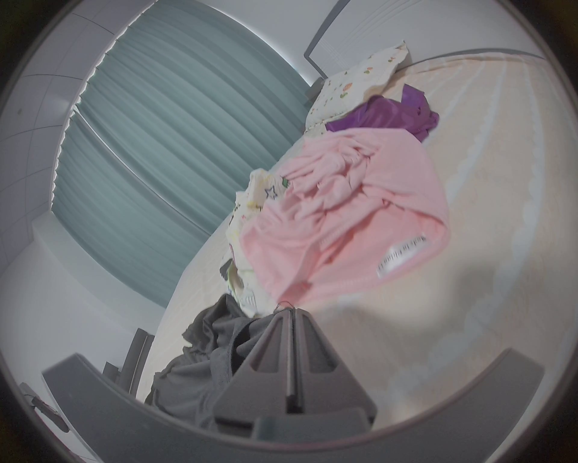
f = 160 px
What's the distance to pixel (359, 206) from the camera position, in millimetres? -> 153 mm
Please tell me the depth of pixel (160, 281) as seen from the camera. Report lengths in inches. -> 67.1 in
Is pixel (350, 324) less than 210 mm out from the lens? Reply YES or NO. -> YES
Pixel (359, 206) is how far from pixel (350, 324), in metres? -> 0.111 m
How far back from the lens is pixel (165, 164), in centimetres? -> 114.6 cm
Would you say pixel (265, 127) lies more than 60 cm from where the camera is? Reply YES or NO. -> YES
